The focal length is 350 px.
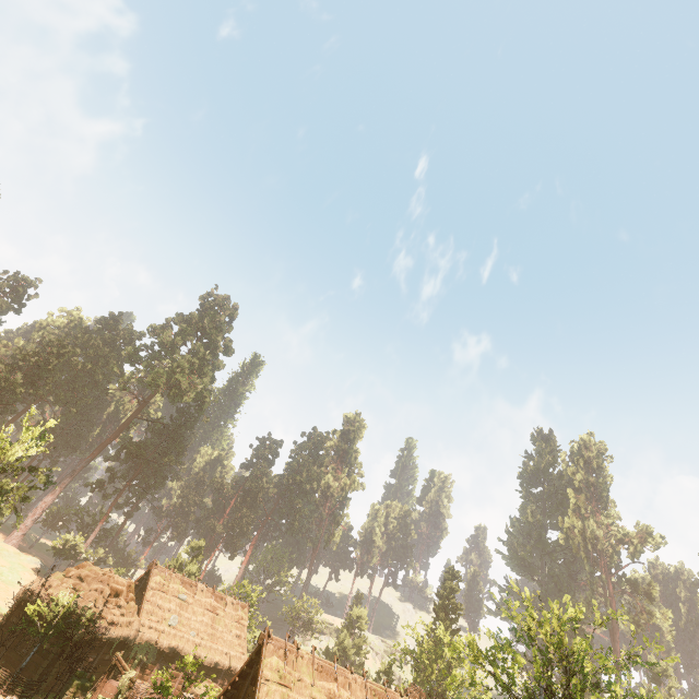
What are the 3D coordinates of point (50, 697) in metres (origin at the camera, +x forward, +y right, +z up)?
(22.42, -19.16, -22.32)

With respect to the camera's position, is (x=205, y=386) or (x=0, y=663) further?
(x=205, y=386)

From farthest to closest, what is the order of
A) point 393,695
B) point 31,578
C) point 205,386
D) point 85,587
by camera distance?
point 205,386
point 31,578
point 85,587
point 393,695

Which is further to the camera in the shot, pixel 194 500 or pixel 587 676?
pixel 194 500

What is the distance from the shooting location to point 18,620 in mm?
25031

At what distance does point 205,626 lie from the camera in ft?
112

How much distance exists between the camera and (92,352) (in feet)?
207

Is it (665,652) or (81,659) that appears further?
(665,652)

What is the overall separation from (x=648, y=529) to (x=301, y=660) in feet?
261

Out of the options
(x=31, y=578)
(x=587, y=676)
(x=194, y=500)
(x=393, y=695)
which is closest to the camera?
(x=587, y=676)

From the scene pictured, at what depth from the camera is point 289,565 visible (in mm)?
77750

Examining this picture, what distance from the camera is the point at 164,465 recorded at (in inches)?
2566

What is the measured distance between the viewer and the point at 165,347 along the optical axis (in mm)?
65562

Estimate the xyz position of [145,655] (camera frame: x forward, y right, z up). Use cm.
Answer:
(2931, -1708, -2569)

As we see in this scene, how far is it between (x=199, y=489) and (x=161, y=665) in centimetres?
4697

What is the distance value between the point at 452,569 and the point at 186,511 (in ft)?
170

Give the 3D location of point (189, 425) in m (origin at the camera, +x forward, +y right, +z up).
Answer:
(68.25, -31.25, -14.82)

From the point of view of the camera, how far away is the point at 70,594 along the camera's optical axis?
2372cm

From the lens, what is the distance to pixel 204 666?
32219 mm

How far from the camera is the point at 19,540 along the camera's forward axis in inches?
1955

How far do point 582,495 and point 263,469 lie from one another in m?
70.8

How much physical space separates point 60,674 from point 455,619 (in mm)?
49374

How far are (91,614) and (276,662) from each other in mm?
14110
